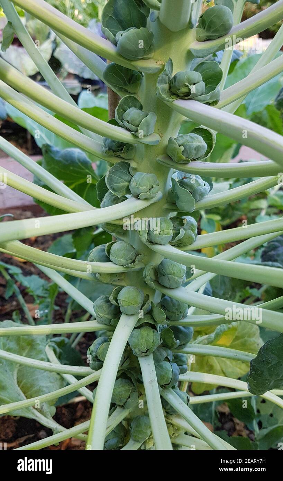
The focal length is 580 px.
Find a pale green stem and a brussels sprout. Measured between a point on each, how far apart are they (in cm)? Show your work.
Pale green stem: pixel (108, 382), depth ≈ 46.1 cm
Brussels sprout: pixel (188, 190), depth ≈ 51.4 cm
Gap across the image ≈ 17.2 cm
Depth gap = 51.4 - 46.1 = 5.3 cm
Total distance = sqrt(gap across the image^2 + depth gap^2) = sqrt(17.2^2 + 5.3^2) = 18.0 cm
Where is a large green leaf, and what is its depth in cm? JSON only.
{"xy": [225, 365], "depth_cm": 75.6}
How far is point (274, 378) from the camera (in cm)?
49.0
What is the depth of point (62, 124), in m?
0.504
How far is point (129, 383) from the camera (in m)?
0.578
